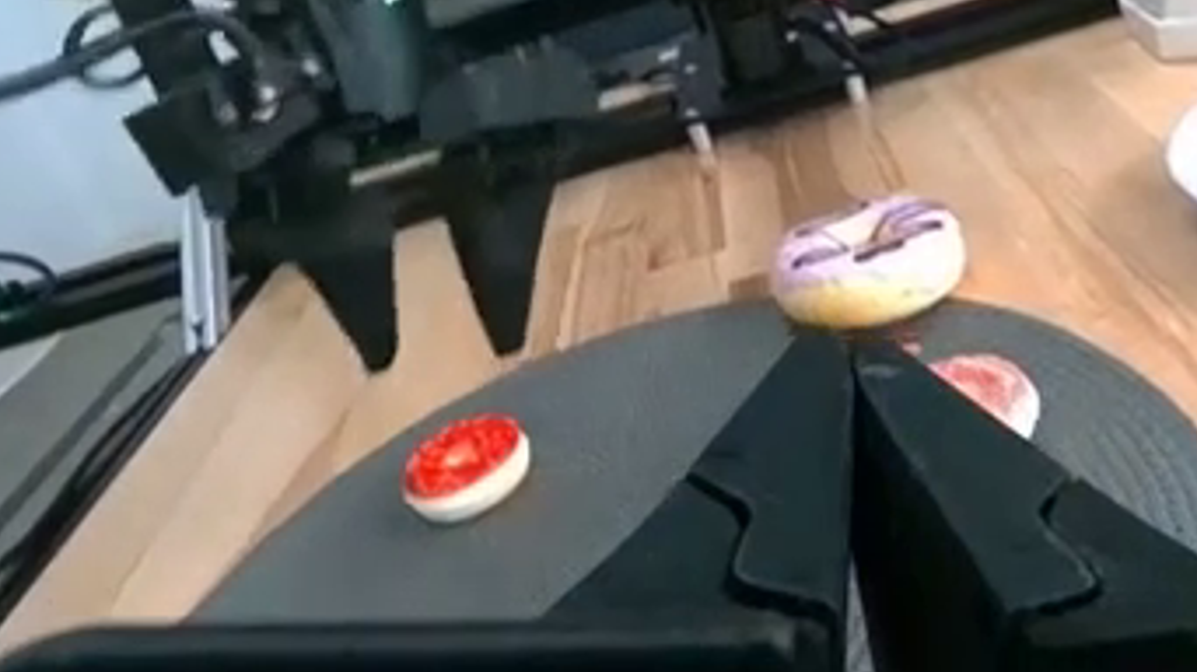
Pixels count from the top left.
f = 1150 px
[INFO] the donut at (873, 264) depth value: 46.6 cm.
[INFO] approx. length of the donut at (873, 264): 8.2 cm.
